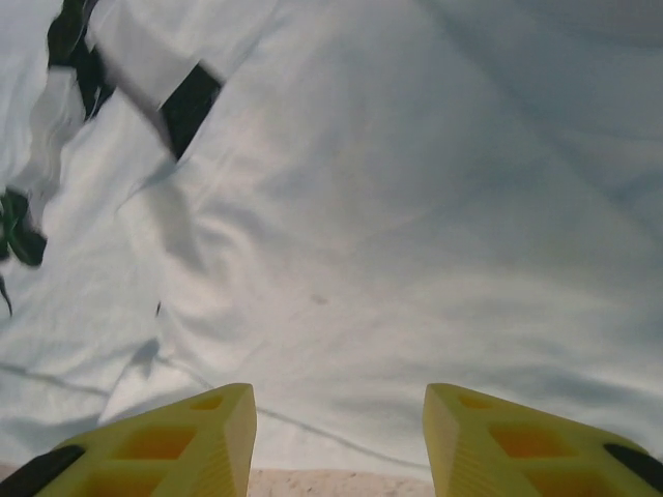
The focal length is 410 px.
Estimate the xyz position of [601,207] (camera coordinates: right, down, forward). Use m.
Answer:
(0.075, -0.013, 0.112)

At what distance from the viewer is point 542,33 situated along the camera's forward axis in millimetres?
113

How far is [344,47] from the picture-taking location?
14.3 centimetres

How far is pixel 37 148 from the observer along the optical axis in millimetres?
255

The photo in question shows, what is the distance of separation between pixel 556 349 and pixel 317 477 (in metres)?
0.117

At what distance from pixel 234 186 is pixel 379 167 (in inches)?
2.70

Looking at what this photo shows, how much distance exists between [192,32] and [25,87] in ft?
0.495

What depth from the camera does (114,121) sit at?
213 mm

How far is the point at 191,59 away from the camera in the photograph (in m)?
0.180

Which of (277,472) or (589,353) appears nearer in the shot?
(589,353)

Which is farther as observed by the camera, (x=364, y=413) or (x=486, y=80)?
(x=364, y=413)

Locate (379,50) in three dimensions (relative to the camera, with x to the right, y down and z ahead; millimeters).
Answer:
(16, -69, 137)

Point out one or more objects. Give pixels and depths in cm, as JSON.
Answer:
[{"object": "shirt", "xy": [414, 228], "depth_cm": 14.0}]

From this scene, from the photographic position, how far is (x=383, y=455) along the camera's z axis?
0.160 metres

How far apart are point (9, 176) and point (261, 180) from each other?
0.736ft

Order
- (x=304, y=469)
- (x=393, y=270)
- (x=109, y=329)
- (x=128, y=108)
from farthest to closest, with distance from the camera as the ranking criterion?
1. (x=109, y=329)
2. (x=128, y=108)
3. (x=304, y=469)
4. (x=393, y=270)

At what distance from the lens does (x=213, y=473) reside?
0.212ft

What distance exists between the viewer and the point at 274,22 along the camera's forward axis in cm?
15.6
